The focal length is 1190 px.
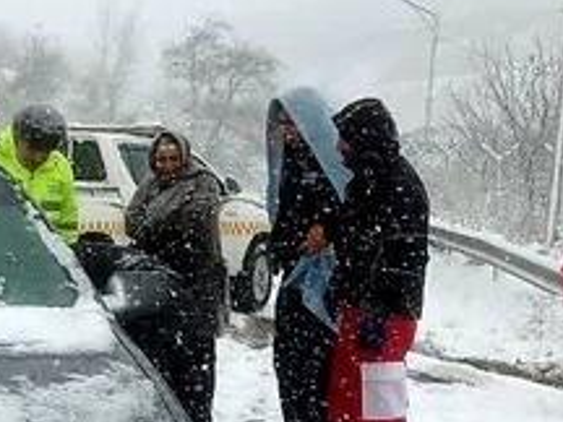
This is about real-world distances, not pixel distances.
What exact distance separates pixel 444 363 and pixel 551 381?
0.79 m

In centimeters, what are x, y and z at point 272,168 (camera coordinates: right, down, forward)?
(-5, -22, 624)

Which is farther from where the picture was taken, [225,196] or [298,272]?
[225,196]

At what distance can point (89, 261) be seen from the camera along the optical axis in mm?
4847

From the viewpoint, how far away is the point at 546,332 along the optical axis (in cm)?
1211

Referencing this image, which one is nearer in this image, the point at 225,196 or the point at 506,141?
the point at 225,196

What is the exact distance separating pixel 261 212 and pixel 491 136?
16668 millimetres

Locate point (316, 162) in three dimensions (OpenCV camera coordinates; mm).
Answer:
(165, -234, 5929)

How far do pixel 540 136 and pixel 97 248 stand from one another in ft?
72.5

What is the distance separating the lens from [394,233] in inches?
196

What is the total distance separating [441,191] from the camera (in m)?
32.3

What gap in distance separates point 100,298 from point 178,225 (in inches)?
96.7

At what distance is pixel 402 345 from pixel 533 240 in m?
17.4

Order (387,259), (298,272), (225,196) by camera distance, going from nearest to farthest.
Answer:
(387,259) → (298,272) → (225,196)

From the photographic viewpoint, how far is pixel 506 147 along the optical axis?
1137 inches

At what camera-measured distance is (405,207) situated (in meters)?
4.99

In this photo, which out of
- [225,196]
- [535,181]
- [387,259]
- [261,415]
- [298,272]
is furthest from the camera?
[535,181]

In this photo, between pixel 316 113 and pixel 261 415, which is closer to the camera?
pixel 316 113

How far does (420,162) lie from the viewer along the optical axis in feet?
124

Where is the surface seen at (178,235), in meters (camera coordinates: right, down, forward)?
(-0.53, 0.13, 6.19)

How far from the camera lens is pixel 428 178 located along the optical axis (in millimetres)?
35424

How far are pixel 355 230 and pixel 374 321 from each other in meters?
0.39

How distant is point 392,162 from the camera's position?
5049 millimetres
